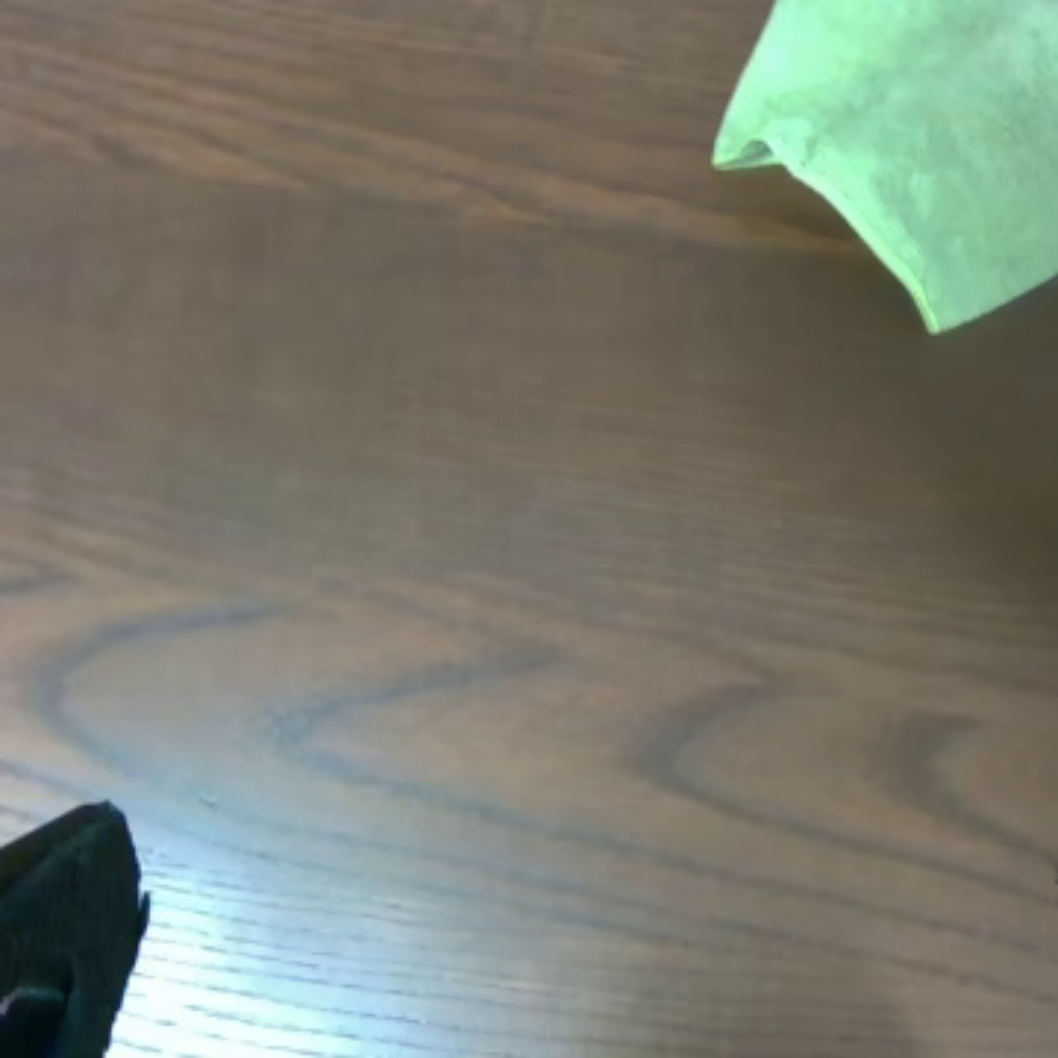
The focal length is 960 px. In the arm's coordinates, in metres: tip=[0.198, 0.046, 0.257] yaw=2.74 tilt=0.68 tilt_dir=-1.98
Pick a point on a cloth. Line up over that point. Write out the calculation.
Cloth: pixel (994, 121)
Spot straight below the gripper: (585, 798)
Error right in the image ≈ 0.159 m
Error up in the image ≈ 0.258 m
Image right, in the arm's axes = (cos(yaw), sin(yaw)) = (cos(2.74), sin(2.74)) = (-0.920, 0.391)
Image up, in the arm's axes = (-sin(yaw), cos(yaw)) = (-0.391, -0.920)
Move = error right * image right + error up * image up = 0.159 * (-0.920, 0.391) + 0.258 * (-0.391, -0.920) = (-0.247, -0.175) m
Target = tip + move = (0.198, 0.046) + (-0.247, -0.175) = (-0.049, -0.129) m
Distance to move = sqrt((-0.247)^2 + (-0.175)^2) = 0.303 m
Lined up to begin with (within 0.02 m)? 0.303 >= 0.02, so no
